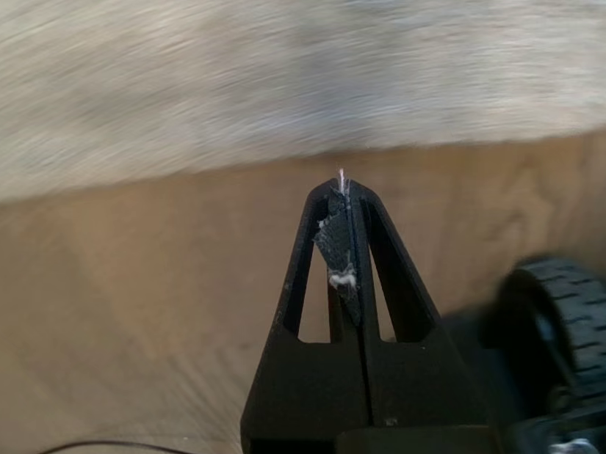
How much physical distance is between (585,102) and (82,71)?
0.34 meters

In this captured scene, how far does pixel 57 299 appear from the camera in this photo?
0.45 metres

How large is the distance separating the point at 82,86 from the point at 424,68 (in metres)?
0.22

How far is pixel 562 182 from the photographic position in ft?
1.50

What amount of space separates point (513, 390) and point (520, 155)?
0.28m

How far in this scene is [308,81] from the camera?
1.038ft

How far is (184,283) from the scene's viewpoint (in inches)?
18.39

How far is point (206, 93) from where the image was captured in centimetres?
31.1

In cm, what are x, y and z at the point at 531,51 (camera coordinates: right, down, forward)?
(15.3, -11.8, 31.8)

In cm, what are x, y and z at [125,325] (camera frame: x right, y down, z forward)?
(-18.7, 10.4, 50.3)

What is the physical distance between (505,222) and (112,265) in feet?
1.26

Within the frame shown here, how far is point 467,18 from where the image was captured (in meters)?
0.30

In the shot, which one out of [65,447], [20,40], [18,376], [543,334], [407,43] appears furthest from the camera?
[65,447]

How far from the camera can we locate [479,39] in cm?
31.0

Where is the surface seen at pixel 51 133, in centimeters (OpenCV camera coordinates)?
(-16.6, -6.2, 31.3)

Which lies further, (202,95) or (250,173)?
(250,173)

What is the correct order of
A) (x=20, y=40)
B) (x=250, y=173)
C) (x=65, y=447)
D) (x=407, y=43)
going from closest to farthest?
(x=20, y=40) → (x=407, y=43) → (x=250, y=173) → (x=65, y=447)

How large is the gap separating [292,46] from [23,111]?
17.4 cm

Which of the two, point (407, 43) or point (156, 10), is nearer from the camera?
point (156, 10)

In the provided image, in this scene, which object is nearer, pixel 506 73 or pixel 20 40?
pixel 20 40

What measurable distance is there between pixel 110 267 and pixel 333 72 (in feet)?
0.87

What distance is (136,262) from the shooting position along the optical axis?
1.422 ft

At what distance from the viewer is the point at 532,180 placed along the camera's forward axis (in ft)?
1.46
